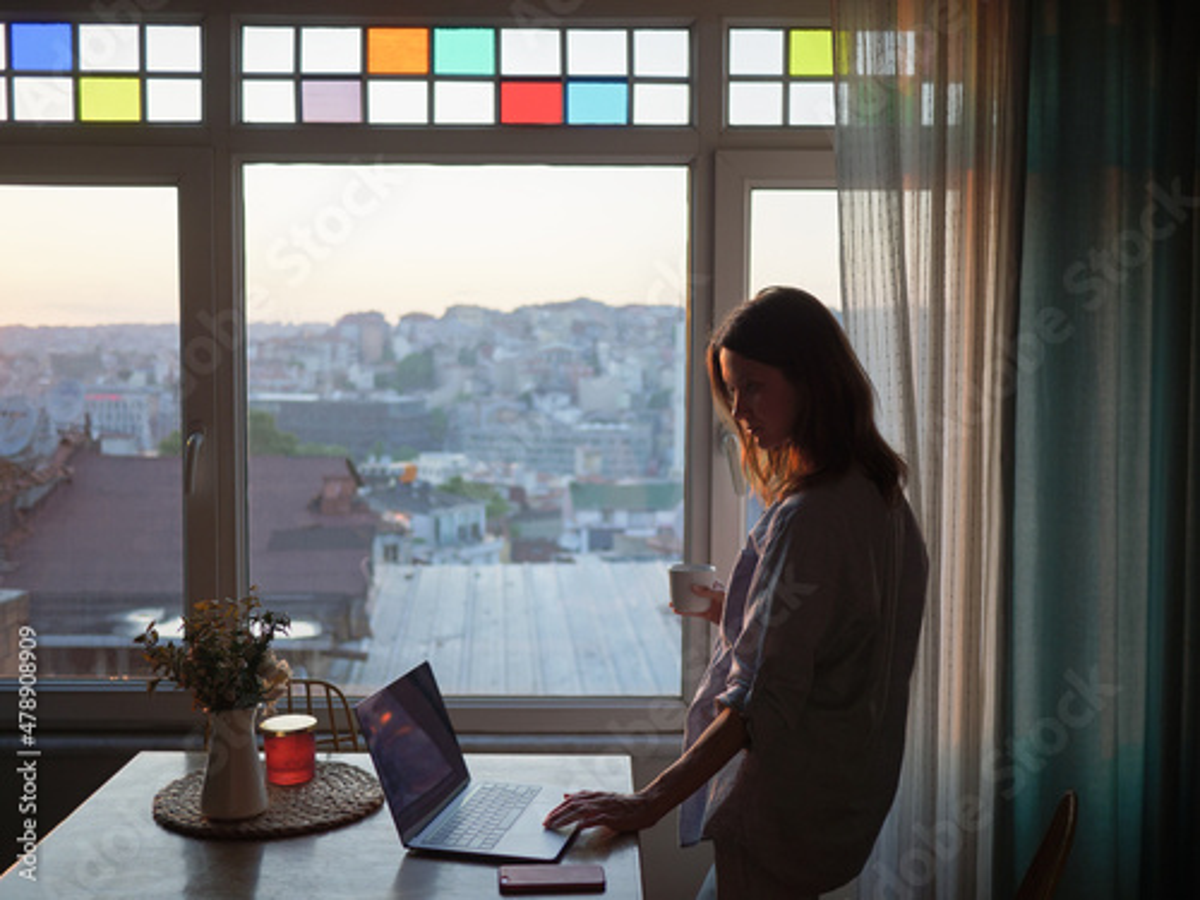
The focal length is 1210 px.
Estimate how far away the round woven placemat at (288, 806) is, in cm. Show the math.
Opposite edges: (151, 809), (383, 793)
Real span ≈ 38.3 cm
Span in pixels = √((383 − 151)² + (809 − 793)²) = 233 px
Depth = focal length × real span ÷ span in pixels = 1210 × 38.3 ÷ 233 = 198.9 cm
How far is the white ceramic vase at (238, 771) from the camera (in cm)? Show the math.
Opposite edges: (226, 710), (237, 821)
Real span ≈ 17.8 cm
Span in pixels = √((237 − 226)² + (821 − 710)²) = 112 px
Depth = focal length × real span ÷ span in pixels = 1210 × 17.8 ÷ 112 = 192.3 cm
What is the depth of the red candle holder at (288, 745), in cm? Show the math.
Opposite edges: (288, 713), (288, 786)
Real span ≈ 12.7 cm
Span in pixels = 786 − 713 = 73 px
Depth = focal length × real span ÷ span in pixels = 1210 × 12.7 ÷ 73 = 210.5 cm
